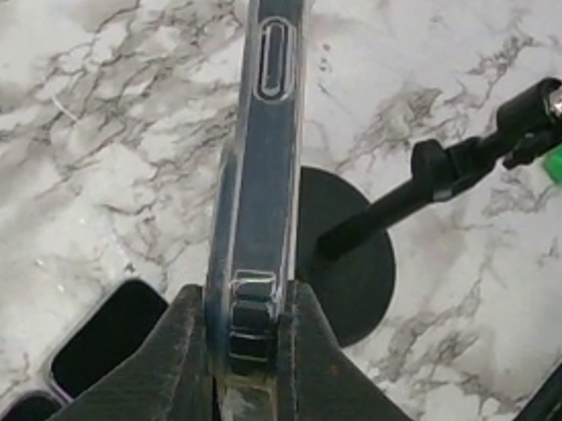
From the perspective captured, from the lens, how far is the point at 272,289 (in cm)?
12.2

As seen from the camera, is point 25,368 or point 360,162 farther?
point 360,162

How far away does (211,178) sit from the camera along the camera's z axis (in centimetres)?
46.6

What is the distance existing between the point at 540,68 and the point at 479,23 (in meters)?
0.070

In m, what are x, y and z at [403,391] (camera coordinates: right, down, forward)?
(0.074, 0.108, 0.481)

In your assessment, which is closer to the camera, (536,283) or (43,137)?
(43,137)

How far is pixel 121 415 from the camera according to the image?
8.6cm

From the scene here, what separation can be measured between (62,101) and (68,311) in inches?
4.62

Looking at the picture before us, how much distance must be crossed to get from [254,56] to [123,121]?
316mm

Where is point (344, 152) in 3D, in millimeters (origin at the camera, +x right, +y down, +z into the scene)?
(42, -38, 529)

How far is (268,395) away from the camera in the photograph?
0.303 feet

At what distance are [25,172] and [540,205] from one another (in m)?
0.386

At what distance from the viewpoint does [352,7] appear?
58.4 cm

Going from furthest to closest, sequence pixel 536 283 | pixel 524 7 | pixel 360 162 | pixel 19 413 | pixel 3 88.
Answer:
pixel 524 7 > pixel 536 283 > pixel 360 162 > pixel 3 88 > pixel 19 413

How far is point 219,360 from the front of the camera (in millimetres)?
104

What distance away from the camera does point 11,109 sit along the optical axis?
419mm

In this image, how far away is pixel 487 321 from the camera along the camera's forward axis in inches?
21.17

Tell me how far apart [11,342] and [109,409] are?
0.310m

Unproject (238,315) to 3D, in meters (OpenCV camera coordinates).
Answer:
(-0.006, 0.016, 0.121)

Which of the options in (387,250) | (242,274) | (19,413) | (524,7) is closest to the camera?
(242,274)

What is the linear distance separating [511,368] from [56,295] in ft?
1.002

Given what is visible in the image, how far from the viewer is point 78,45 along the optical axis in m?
0.454
